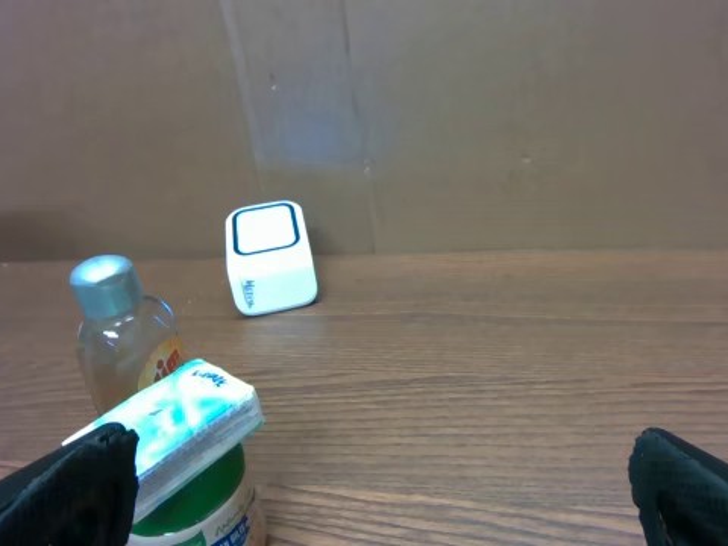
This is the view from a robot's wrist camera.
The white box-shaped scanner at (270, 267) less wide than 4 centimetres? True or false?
False

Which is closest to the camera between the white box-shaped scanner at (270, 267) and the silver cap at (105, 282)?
The silver cap

